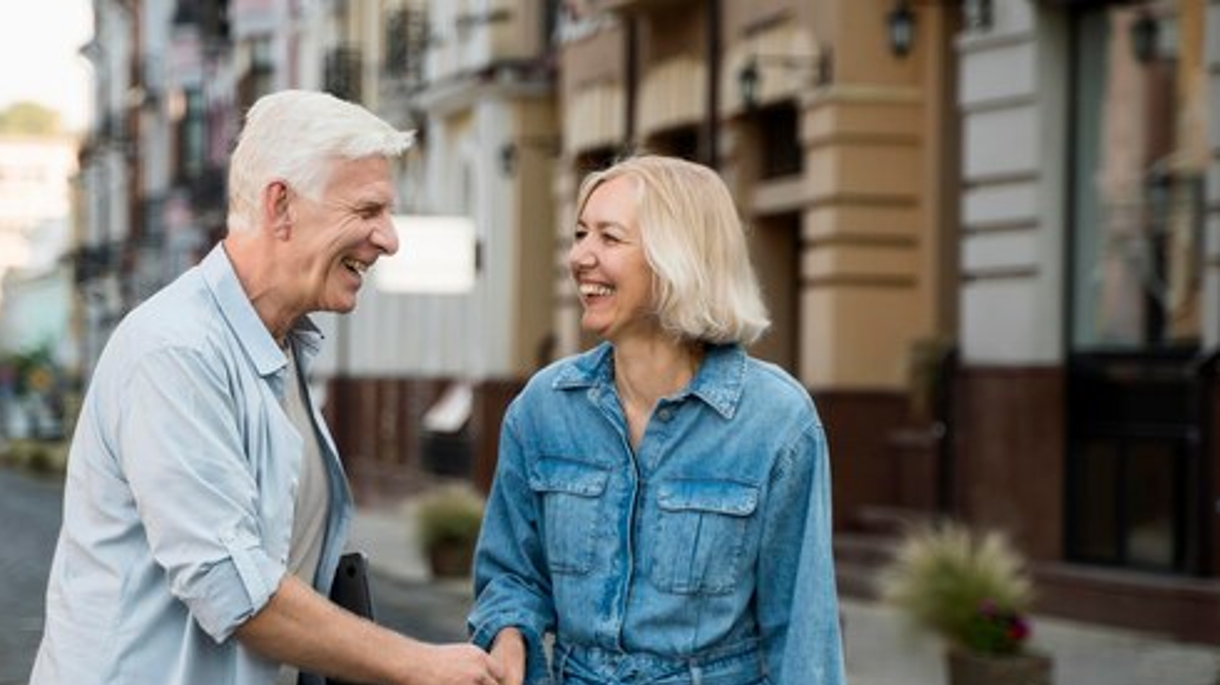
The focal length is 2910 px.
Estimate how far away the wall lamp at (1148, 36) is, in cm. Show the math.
Edges: (1145, 9), (1146, 64)
True size ≈ 37.9 cm
Apparent size = √((1146 − 1145)² + (64 − 9)²) = 55 px
Distance = focal length × true size / apparent size = 2910 × 37.9 / 55 = 2005.3 cm
